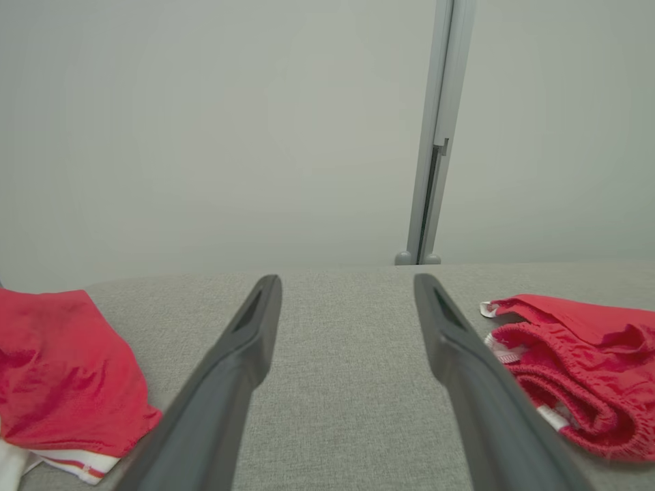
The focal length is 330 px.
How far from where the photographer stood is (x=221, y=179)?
2.359 ft

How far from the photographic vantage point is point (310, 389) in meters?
0.264

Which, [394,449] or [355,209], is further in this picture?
[355,209]

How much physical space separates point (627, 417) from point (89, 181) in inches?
34.94

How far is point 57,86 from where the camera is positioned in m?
0.637

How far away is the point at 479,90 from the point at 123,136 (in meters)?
0.698

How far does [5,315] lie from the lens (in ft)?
0.753

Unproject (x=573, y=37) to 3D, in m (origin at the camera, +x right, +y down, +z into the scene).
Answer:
(0.467, -0.399, 0.596)

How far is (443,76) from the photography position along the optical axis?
2.107 feet

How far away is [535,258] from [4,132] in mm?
1176

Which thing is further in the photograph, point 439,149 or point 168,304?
point 439,149

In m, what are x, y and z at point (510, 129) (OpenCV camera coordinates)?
(0.380, -0.242, 0.669)

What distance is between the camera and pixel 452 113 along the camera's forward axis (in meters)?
0.661

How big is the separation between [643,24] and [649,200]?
394mm

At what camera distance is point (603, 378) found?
21.9 cm

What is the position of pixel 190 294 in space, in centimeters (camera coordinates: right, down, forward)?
(-16.4, 6.0, 41.6)

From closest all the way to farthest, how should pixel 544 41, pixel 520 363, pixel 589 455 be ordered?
1. pixel 589 455
2. pixel 520 363
3. pixel 544 41

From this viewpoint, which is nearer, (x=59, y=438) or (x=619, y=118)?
(x=59, y=438)

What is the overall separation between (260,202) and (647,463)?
0.698 m

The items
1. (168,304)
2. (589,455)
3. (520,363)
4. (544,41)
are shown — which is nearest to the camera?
(589,455)

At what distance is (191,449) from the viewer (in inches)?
2.23

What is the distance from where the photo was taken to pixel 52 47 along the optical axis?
0.610 metres

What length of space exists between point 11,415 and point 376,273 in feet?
1.216
